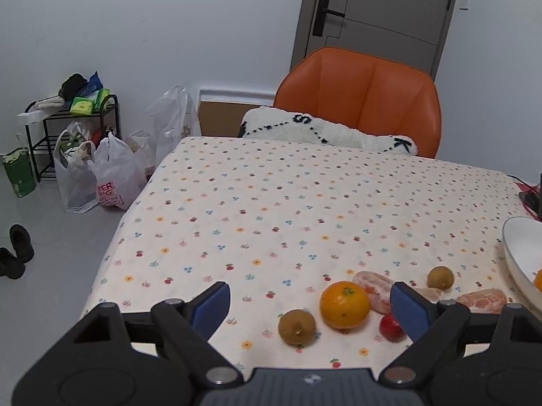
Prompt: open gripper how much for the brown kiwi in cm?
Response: 2.7

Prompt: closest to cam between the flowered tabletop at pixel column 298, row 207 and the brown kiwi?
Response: brown kiwi

